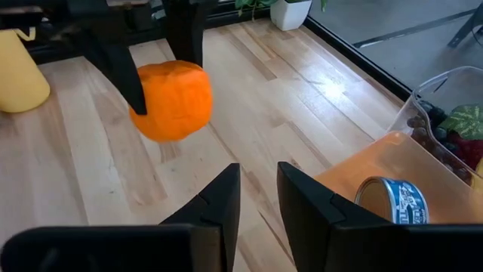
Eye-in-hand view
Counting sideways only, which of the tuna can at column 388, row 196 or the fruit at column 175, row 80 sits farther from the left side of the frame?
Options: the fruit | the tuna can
the tuna can
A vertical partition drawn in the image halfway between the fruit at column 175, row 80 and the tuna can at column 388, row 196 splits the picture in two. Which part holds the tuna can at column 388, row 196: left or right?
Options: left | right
right
